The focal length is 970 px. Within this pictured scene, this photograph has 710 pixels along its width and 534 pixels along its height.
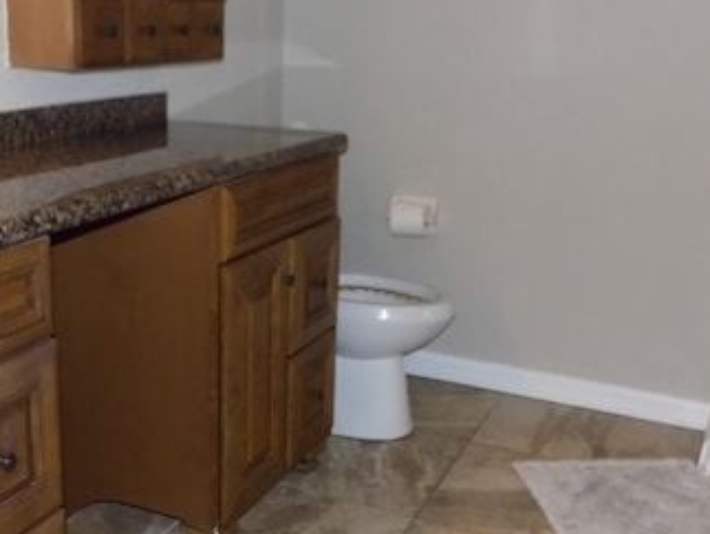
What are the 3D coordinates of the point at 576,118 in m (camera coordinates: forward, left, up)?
(2.82, -0.62, 0.42)

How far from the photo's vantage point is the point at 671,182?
9.06 feet

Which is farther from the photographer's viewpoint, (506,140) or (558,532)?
(506,140)

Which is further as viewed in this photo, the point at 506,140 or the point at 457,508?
the point at 506,140

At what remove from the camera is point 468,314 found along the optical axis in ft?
10.1

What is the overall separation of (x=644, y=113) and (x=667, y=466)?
0.95m

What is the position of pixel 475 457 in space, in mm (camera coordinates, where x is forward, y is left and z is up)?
(2638, -315, -508)

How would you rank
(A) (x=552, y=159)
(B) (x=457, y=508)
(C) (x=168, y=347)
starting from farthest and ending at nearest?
(A) (x=552, y=159) > (B) (x=457, y=508) > (C) (x=168, y=347)

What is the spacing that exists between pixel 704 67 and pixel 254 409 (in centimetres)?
151

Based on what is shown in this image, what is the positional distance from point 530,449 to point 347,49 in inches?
51.9

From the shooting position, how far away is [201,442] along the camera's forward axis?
79.1 inches

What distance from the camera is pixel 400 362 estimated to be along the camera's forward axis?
269 centimetres

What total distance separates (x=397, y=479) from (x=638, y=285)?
36.5 inches

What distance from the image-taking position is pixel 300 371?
2290mm

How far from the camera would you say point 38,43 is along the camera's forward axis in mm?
1998

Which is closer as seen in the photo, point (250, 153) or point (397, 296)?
point (250, 153)

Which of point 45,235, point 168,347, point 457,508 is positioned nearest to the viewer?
point 45,235

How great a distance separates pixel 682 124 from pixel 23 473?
2019 millimetres

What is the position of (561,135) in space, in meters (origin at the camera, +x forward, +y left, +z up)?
(2.85, -0.58, 0.38)

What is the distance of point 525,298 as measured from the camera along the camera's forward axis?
9.84 ft

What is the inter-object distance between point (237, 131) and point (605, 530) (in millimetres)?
1280

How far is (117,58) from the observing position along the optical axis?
2071 mm

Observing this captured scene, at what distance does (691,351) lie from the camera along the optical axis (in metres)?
2.85
